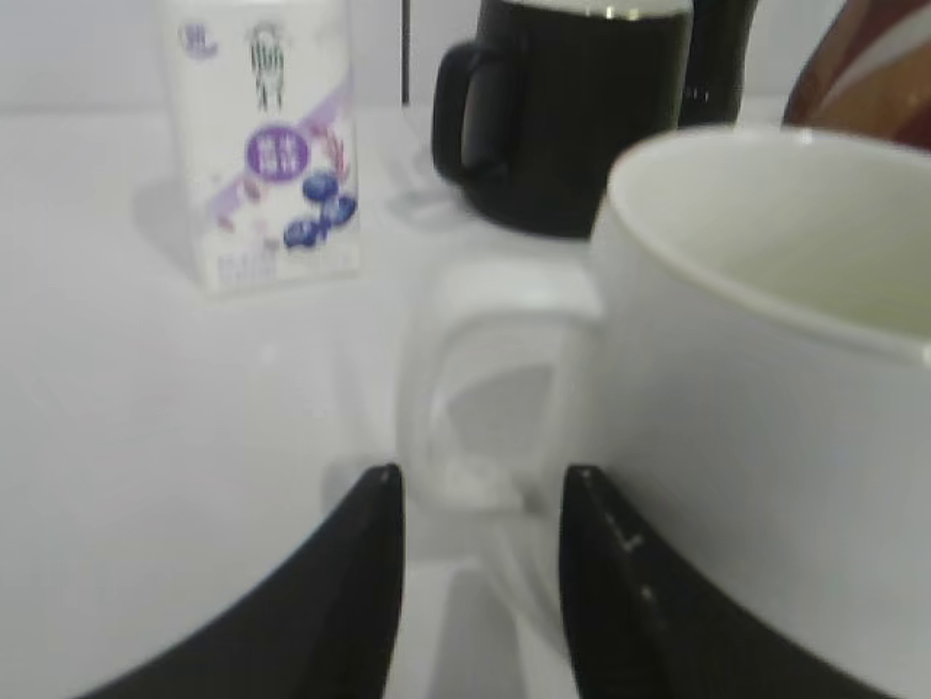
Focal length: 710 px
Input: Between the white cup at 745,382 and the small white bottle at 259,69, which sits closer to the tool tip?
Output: white cup
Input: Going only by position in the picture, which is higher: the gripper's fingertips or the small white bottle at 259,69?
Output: the small white bottle at 259,69
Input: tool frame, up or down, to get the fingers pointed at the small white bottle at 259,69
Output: up
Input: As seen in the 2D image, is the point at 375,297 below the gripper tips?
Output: no
